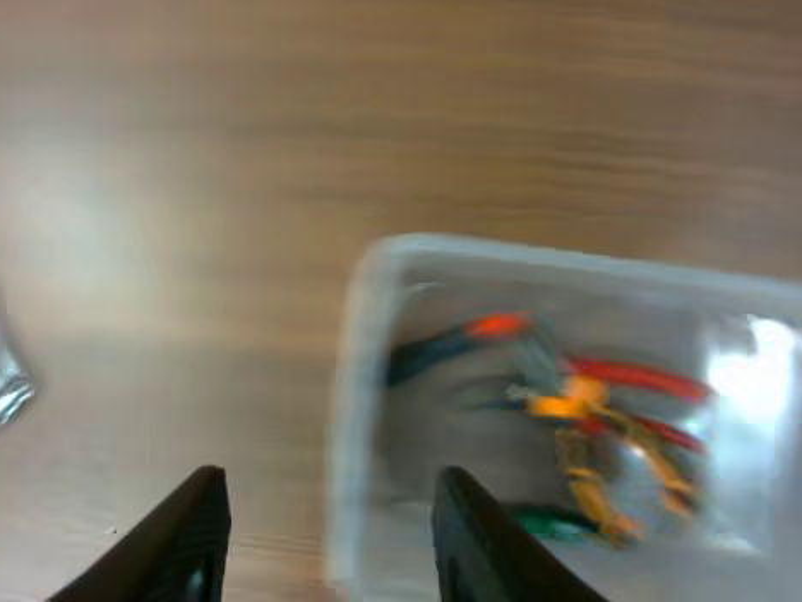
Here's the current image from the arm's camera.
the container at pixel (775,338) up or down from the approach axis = down
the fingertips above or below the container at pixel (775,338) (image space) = below
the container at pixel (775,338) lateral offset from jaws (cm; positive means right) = 29.5
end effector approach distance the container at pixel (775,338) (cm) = 25.0
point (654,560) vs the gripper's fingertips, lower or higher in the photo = lower
